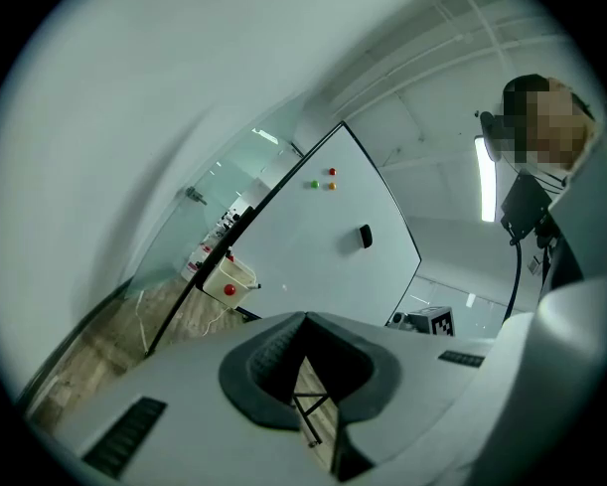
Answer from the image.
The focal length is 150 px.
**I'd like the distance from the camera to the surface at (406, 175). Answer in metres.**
Somewhere near 2.53 m.

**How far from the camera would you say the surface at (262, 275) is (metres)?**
The surface at (262, 275) sits about 0.52 m away.

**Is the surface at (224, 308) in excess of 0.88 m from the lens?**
Yes.

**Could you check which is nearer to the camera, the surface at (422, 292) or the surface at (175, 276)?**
The surface at (175, 276).

